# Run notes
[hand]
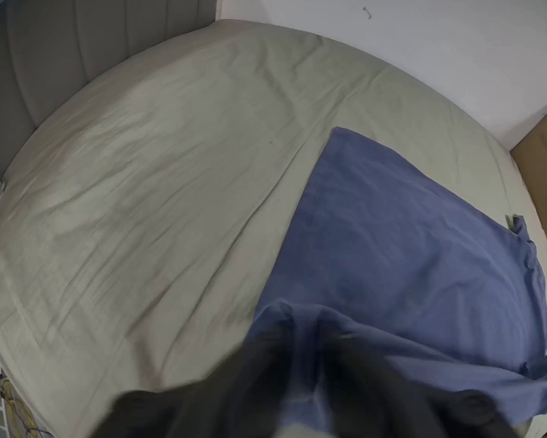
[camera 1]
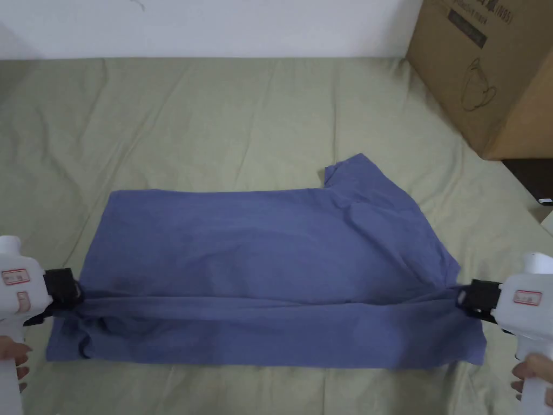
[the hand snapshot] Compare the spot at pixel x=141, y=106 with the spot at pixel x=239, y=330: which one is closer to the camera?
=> The spot at pixel x=239, y=330.
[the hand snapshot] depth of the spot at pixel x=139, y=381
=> 125mm.
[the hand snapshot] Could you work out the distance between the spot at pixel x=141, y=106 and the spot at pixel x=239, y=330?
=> 353mm.
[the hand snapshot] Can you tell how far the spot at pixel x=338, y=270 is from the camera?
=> 192mm.
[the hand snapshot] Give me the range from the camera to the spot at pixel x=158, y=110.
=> 280mm.
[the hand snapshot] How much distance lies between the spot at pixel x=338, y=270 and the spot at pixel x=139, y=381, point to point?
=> 205mm.
